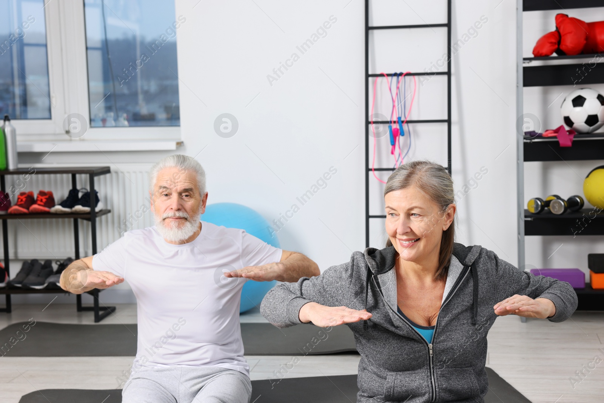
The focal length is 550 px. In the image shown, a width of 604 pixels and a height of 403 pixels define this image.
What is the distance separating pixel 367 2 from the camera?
3.54 m

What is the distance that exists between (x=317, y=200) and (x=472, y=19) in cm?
156

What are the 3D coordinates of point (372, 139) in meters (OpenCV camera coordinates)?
(0.48, -0.42, 3.73)

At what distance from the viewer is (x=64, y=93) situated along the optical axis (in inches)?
161

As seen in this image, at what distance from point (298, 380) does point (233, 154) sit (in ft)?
5.85

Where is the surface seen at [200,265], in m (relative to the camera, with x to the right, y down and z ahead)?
(-0.36, 0.23, 1.96)

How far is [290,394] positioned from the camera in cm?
238

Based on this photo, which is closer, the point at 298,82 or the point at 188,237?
the point at 188,237

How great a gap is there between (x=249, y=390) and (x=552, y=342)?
1.93 metres

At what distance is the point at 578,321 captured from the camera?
3373mm

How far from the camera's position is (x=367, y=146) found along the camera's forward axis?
11.8ft

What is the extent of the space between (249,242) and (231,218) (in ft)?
4.53

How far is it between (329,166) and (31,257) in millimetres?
2269

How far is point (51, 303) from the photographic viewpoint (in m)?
4.04

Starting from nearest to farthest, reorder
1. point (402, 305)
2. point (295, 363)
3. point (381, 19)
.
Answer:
point (402, 305)
point (295, 363)
point (381, 19)

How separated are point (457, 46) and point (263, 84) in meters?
1.32

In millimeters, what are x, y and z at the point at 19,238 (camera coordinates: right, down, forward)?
(-2052, 272, 3984)

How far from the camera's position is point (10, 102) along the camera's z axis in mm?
4172

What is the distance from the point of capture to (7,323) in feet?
11.7

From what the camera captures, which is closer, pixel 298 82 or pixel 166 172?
pixel 166 172

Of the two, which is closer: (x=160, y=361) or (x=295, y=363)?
(x=160, y=361)

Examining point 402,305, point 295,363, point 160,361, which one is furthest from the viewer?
point 295,363

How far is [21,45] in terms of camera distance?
4.10 metres
